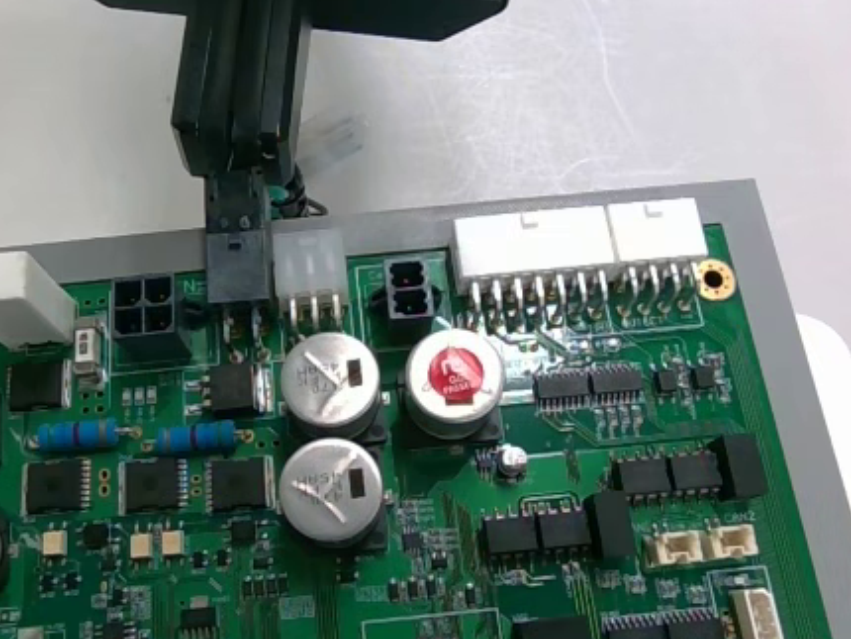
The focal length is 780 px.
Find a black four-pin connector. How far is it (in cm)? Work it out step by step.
Location: (155, 313)
Edges: (152, 275), (152, 359)
Size in pixels = 359 − 275 = 84 px
Real size ≈ 1.6 cm
Distance from the camera = focal length × real size / size in pixels = 780 × 1.6 / 84 = 14.9 cm
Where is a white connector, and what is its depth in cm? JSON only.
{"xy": [309, 266], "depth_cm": 15.3}
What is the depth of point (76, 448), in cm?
15.0
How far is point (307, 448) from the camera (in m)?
0.135
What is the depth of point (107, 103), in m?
0.360
